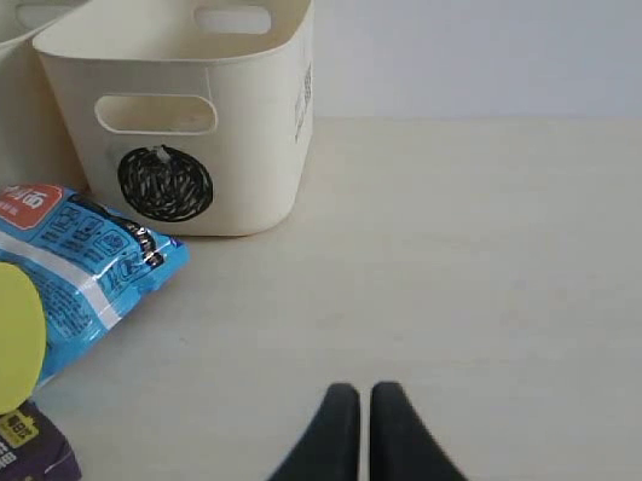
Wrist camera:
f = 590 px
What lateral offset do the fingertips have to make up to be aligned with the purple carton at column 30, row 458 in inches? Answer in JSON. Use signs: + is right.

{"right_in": -6}

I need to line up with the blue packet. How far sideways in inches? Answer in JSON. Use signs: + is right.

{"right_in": -6}

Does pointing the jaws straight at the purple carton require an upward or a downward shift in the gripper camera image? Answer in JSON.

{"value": "down"}

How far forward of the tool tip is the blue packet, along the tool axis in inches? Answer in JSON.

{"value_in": 9}

